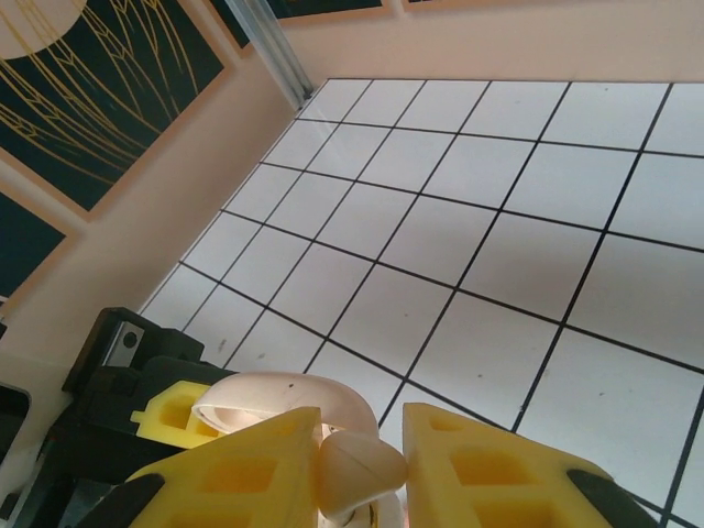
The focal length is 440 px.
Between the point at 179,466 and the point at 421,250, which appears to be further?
the point at 421,250

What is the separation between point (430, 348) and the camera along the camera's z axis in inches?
15.67

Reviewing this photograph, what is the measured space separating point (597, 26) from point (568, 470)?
522 millimetres

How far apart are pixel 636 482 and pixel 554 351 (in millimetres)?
102

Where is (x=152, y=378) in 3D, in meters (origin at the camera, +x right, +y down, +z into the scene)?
(-0.065, 0.036, 0.142)

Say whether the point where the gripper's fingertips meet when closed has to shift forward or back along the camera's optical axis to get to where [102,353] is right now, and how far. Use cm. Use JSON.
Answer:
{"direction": "forward", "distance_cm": 6.6}

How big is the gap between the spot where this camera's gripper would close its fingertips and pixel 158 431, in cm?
7.5

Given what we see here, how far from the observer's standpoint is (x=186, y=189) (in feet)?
2.283

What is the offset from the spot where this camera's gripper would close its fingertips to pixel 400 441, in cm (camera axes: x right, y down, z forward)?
(3.9, 11.1, 27.0)

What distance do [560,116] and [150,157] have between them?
559 mm

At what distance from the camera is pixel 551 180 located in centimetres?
44.3

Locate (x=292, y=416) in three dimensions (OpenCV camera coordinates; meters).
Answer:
(-0.011, 0.028, 0.083)

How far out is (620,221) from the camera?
38.8 centimetres

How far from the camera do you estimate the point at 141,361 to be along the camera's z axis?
0.170 m

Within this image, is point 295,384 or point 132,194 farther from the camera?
point 132,194

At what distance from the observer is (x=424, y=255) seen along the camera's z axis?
459mm

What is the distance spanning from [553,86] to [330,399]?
21.36 inches

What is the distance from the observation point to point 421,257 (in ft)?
1.503

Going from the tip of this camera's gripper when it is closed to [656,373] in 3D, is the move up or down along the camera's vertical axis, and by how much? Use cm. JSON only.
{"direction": "down", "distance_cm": 4.2}

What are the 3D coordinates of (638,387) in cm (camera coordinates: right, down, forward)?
(20.9, 8.7, 31.3)

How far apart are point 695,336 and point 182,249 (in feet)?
2.031

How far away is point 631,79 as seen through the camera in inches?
18.41

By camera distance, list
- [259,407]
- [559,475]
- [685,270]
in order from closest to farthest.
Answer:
[559,475] → [259,407] → [685,270]

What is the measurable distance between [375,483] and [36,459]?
124 millimetres

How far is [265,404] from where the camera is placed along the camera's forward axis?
101mm

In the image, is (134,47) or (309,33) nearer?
(134,47)

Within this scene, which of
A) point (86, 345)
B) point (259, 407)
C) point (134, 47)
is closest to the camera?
point (259, 407)
